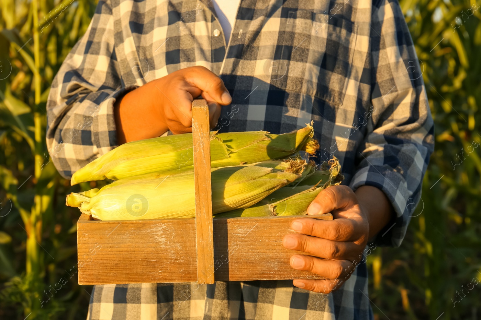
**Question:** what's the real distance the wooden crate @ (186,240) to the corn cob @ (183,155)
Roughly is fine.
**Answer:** 10 centimeters

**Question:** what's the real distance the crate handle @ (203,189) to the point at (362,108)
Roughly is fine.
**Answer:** 42 centimeters

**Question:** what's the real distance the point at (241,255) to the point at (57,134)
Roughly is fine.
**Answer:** 42 centimeters

